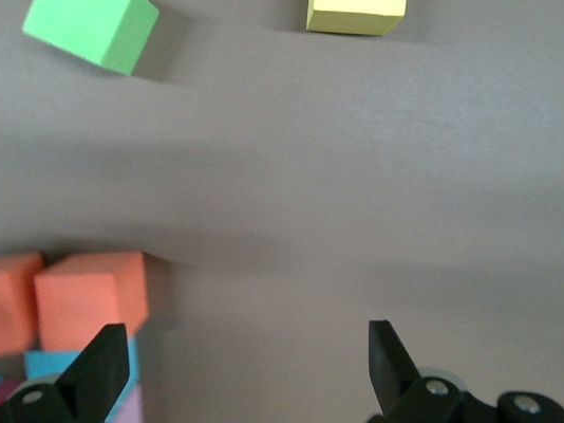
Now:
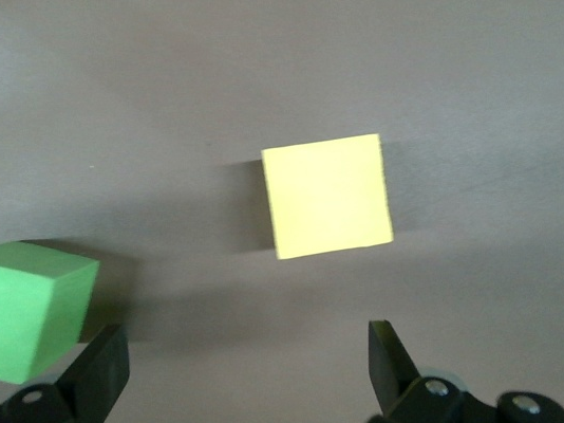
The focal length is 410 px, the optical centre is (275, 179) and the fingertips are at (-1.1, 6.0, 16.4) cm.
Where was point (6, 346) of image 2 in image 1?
[91, 31]
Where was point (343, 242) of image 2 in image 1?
[366, 8]
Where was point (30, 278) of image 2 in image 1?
out of view
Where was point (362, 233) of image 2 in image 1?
[382, 4]
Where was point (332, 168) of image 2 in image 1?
out of view
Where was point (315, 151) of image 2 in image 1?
out of view
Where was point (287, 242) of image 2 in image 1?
out of view
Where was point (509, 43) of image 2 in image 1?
out of view
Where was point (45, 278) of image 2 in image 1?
out of view
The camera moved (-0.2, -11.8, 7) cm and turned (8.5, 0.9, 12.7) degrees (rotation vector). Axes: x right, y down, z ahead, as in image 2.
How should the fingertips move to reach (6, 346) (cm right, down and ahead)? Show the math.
In image 1: (91, 31)
Lens distortion: small
Without the rotation = (91, 31) rotated by (-8.5, -0.9, -12.7) degrees = (69, 138)
Disparity in y = 138 − 346 = -208 px
Pixels from centre = 138 − 179 = -41 px
Depth = (focal length × move down − pixels from centre × move ahead) ÷ disparity = (410 × (-11.8) − (-41) × 7) ÷ (-208) = (-4838 − (-287)) ÷ (-208) = -4551 ÷ (-208) = 21.9 cm
Right of the camera ≈ -14.6 cm
Down from the camera ≈ 9.0 cm
From the fingertips = (right, down, depth) − fingertips = (-14.6, 9.0, 21.9) − (-1.1, 6.0, 16.4) = (-13.5, 3.0, 5.5) cm
Between the fingers? no
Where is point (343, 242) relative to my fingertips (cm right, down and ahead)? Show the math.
In image 1: (366, 8)
Lens distortion: small
Without the rotation = (366, 8) rotated by (-8.5, -0.9, -12.7) degrees = (324, 62)
Disparity in y = 62 − 242 = -180 px
Pixels from centre = 62 − 179 = -117 px
Depth = (focal length × move down − pixels from centre × move ahead) ÷ disparity = (410 × (-11.8) − (-117) × 7) ÷ (-180) = (-4838 − (-819)) ÷ (-180) = -4019 ÷ (-180) = 22.3 cm
Right of the camera = (x − centre x) × depth ÷ focal length = (343 − 275) × 22.3 ÷ 410 = 3.7 cm
Down from the camera = (y − centre y) × depth ÷ focal length = (242 − 179) × 22.3 ÷ 410 = 3.4 cm
From the fingertips = (right, down, depth) − fingertips = (3.7, 3.4, 22.3) − (-1.1, 6.0, 16.4) = (4.8, -2.6, 5.9) cm
Between the fingers? no
